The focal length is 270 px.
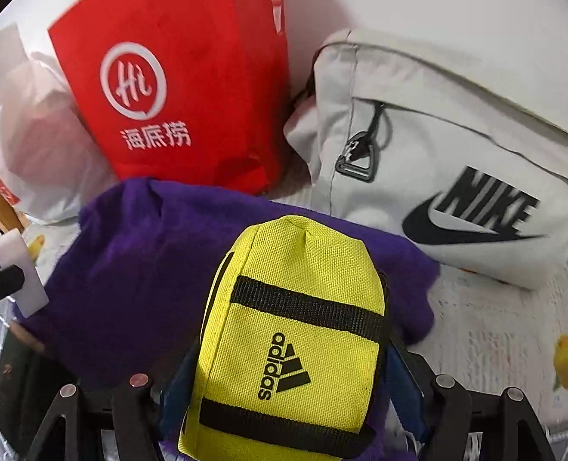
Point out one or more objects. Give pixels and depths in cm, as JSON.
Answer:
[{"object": "yellow pouch", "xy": [287, 352], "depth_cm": 8.6}]

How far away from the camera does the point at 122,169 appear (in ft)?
0.973

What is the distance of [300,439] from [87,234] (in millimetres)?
297

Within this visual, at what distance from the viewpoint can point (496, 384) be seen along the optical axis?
0.452 feet

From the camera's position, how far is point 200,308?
20.7 centimetres

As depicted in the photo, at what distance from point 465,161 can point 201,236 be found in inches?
9.54

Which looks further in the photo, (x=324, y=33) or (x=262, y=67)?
(x=324, y=33)

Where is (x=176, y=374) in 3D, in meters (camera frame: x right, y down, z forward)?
(-0.035, 0.045, 0.070)

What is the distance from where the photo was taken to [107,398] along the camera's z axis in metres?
0.058

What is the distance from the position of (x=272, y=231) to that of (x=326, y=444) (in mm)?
84

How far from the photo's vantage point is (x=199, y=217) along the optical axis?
26.5 centimetres

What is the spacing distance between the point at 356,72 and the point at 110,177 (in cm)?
34.6

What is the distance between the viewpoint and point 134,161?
0.911 feet

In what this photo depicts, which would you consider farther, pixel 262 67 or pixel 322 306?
pixel 262 67

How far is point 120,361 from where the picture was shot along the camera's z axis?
0.176 meters

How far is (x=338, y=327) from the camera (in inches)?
3.58

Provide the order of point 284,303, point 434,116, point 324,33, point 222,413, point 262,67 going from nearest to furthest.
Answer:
point 222,413
point 284,303
point 434,116
point 262,67
point 324,33

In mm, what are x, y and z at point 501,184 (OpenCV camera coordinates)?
(164, -41, 149)
